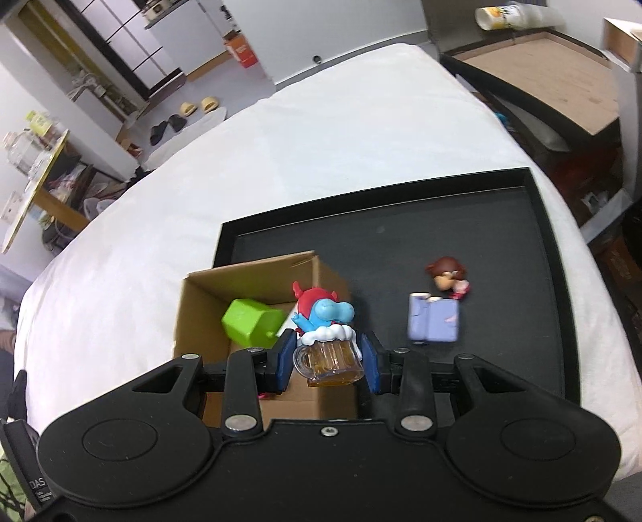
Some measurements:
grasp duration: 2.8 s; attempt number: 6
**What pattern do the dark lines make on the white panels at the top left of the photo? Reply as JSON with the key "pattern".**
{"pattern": "grid"}

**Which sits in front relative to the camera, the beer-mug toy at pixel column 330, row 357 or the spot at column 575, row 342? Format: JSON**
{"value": "beer-mug toy at pixel column 330, row 357"}

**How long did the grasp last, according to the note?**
2.8 s

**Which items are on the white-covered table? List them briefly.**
Cardboard box, black tray, and small colourful toys

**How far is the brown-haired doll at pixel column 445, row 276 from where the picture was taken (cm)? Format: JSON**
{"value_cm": 25.8}

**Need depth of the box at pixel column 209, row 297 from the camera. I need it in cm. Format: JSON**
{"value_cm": 31.4}

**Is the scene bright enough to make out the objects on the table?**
Yes, the table is well lit and the objects on it are easy to see.

